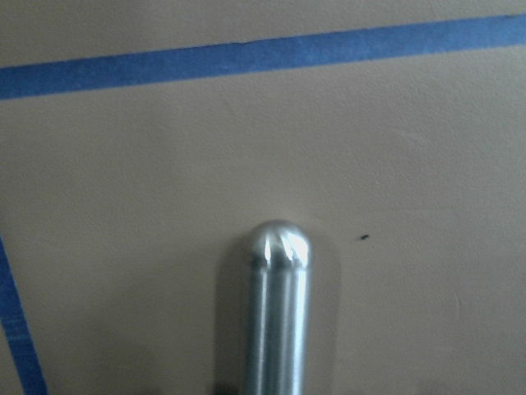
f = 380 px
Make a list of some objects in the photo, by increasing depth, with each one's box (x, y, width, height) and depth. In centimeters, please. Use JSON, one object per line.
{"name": "blue tape strip", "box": [0, 14, 526, 86], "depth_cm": 12.4}
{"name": "blue tape strip", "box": [0, 239, 48, 156], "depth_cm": 14.5}

